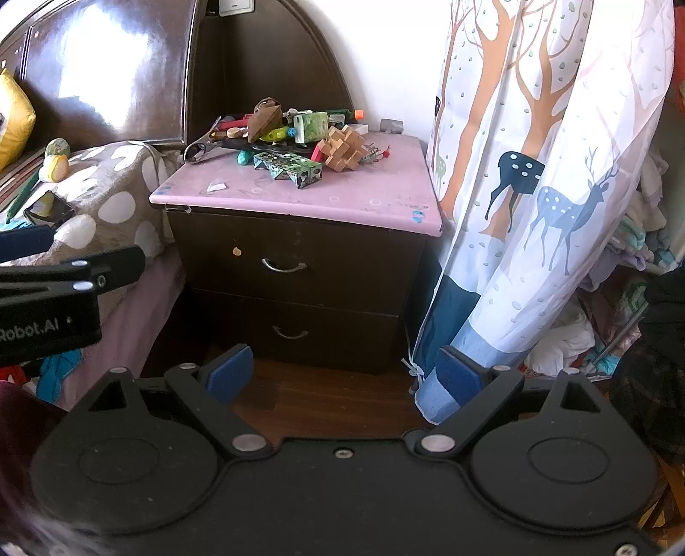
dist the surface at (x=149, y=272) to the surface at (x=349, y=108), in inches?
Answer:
21.2
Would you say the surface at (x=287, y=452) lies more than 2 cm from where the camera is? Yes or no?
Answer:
Yes
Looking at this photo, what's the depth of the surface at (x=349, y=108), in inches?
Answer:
24.8
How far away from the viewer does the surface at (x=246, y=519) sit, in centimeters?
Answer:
3.6
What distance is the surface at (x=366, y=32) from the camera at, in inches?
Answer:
20.1
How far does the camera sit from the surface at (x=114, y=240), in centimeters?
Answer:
44.2
